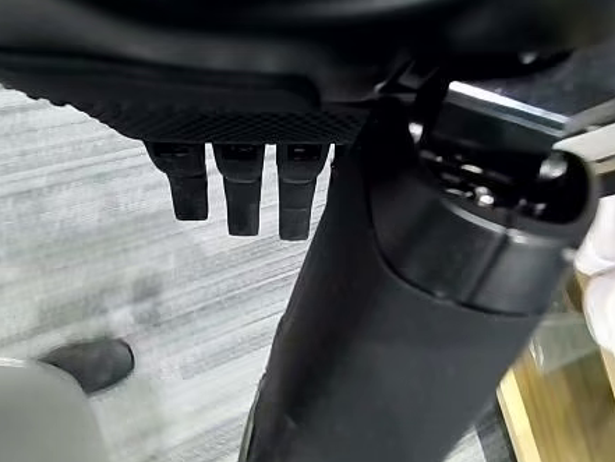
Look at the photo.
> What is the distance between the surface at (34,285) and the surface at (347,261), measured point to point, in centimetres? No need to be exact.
I get 55 centimetres.
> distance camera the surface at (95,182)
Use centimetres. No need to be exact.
It's 53 centimetres away.
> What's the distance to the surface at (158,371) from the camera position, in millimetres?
I'd estimate 550 millimetres.
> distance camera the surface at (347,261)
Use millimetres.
Roughly 62 millimetres from the viewpoint.
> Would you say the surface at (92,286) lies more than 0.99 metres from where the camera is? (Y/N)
N
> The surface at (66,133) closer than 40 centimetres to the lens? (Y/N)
N
